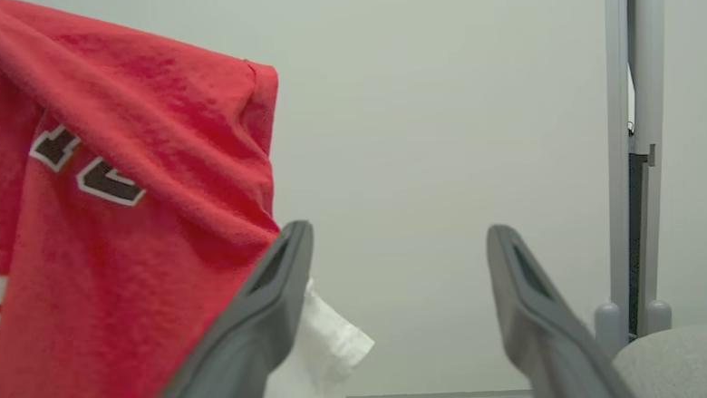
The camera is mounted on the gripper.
I want to know how far pixel 449,224 is from the camera. Give it in inches.
Answer:
About 28.4 inches.
From the camera, how far is pixel 389,46 in inches?
Answer:
About 26.5 inches.
Depth to pixel 700,10, please. Give it in inches.
Answer:
About 22.1 inches.
